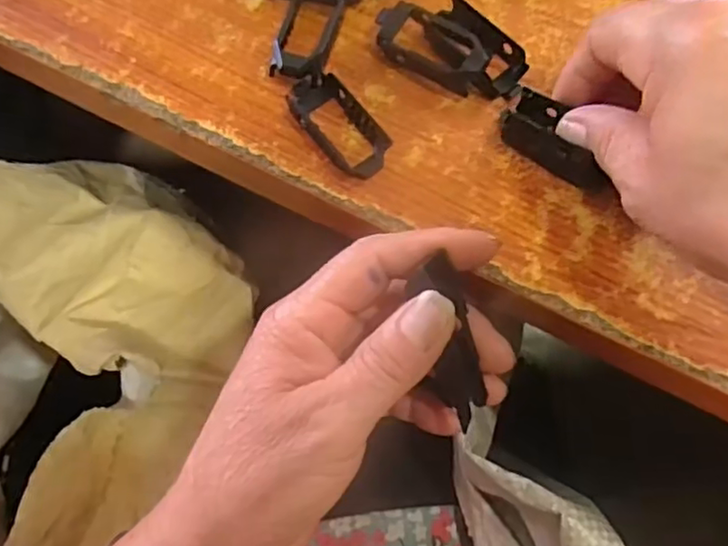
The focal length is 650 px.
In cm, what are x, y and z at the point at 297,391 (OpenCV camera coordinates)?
(-2.2, 4.0, 21.7)

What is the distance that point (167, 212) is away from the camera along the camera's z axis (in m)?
0.423

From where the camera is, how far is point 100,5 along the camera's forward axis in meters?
0.289

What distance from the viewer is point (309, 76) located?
27.5 cm

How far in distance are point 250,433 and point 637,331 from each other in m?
0.149

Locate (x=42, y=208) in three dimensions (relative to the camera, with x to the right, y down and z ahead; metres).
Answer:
(-0.204, -0.041, 0.405)

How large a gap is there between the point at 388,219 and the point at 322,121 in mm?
52

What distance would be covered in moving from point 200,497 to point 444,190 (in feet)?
0.488

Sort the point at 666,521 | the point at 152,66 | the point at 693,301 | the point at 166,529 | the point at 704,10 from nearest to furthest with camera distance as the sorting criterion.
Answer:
1. the point at 704,10
2. the point at 166,529
3. the point at 693,301
4. the point at 152,66
5. the point at 666,521

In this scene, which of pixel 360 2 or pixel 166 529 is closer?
pixel 166 529

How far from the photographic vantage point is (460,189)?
26.5 centimetres

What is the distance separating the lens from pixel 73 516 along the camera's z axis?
1.245 ft

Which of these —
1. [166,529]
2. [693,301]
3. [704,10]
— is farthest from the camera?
[693,301]

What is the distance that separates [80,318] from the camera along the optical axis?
0.396 meters

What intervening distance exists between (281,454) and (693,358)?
15.7 centimetres

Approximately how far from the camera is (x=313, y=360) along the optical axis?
228 millimetres

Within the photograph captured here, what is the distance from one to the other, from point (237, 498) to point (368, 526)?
166 mm

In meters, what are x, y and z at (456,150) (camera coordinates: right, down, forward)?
(0.038, -0.051, 0.270)

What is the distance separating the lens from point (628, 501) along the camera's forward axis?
0.523 meters

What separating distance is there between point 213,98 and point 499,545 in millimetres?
270

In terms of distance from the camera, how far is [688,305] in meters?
0.251

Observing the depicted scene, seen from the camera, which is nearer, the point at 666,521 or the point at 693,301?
the point at 693,301

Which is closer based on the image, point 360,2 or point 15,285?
point 360,2
